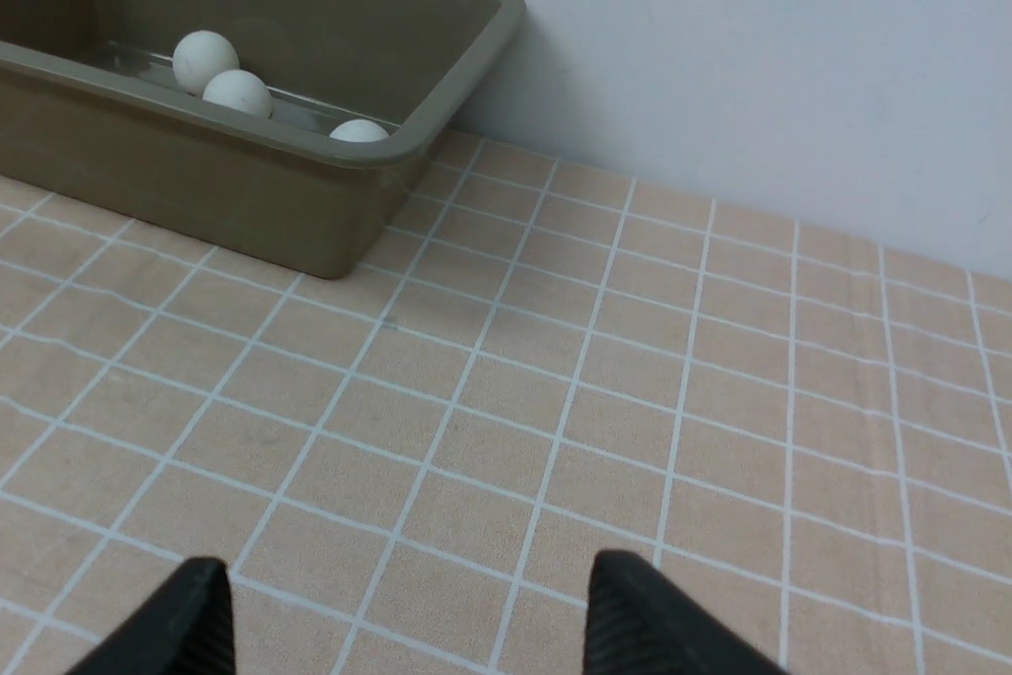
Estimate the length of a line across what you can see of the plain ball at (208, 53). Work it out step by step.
True size ≈ 3.8 cm
Edge pixels: (176, 76), (228, 41)
Size in the image = √((228 − 176)² + (76 − 41)²) = 63 px
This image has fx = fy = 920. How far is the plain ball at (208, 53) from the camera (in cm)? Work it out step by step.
Distance = focal length × true size / size in the image = 920 × 3.8 / 63 = 55.5 cm
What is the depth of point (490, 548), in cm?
34.9
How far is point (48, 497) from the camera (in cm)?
34.5
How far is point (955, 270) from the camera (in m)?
0.531
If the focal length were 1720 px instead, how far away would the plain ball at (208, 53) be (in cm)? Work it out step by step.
Distance = focal length × true size / size in the image = 1720 × 3.8 / 63 = 103.7 cm
